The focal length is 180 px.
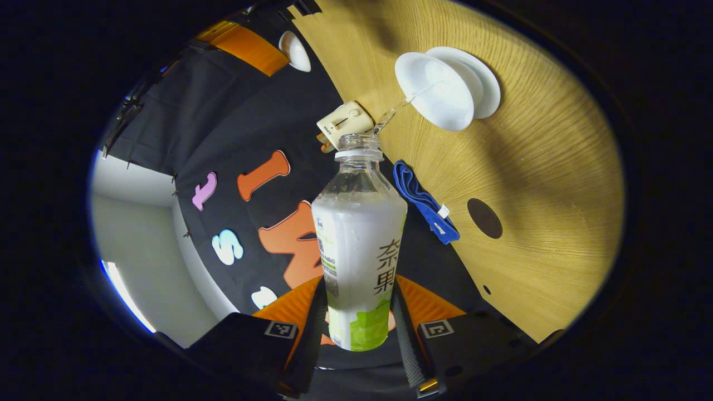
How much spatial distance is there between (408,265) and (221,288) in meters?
1.208

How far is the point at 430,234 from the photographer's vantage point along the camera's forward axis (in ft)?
2.021

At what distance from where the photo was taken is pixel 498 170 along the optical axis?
0.172 metres

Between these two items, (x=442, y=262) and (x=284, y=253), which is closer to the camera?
(x=442, y=262)

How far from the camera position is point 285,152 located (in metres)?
0.696

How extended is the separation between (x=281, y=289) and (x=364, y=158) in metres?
0.860

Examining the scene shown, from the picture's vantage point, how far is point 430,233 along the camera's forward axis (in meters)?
0.617

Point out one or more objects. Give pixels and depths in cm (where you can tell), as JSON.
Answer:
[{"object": "white ceramic teacup", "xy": [434, 92], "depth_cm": 12.5}, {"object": "light wooden table", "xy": [557, 184]}, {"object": "dark round coaster", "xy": [484, 218], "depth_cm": 27.8}, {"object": "blue folded cloth", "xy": [423, 203], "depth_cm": 53.1}]

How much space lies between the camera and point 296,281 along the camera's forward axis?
0.670 meters

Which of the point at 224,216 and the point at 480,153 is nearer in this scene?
the point at 480,153

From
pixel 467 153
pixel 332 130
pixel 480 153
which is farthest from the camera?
pixel 332 130

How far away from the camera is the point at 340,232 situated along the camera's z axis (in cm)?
8.8

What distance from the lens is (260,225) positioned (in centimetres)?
73.1

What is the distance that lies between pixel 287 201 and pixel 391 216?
0.710m

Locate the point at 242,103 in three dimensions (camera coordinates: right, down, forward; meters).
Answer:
(-0.521, -0.518, 0.567)

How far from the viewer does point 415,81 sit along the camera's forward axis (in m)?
0.130

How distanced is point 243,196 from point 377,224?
0.885m

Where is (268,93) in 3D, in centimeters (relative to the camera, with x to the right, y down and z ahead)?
(-38.1, -54.3, 56.3)
